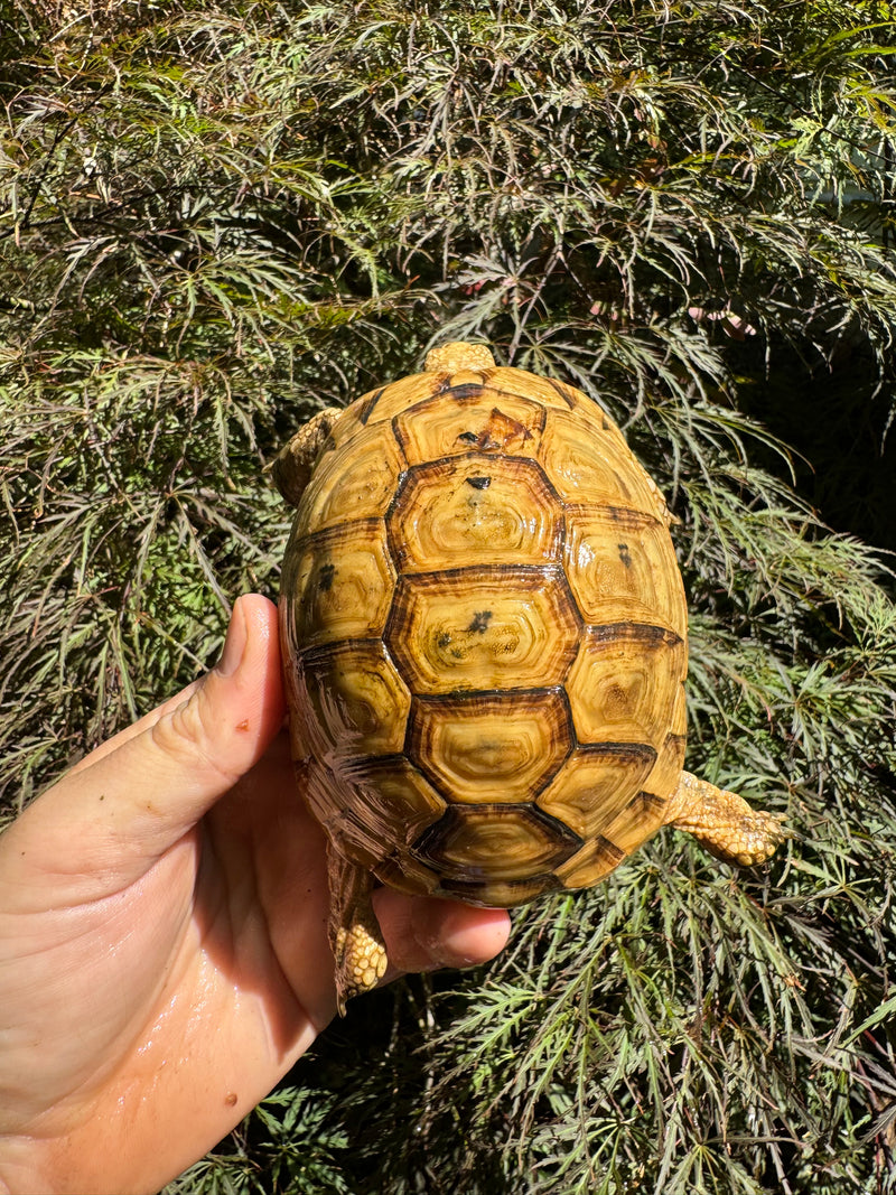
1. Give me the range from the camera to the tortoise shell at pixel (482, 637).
28 cm
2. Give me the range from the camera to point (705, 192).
40 cm
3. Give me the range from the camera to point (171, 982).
36 cm
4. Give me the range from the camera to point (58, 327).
40 cm
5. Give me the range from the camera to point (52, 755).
38 cm
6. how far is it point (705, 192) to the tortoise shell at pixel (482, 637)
19 cm
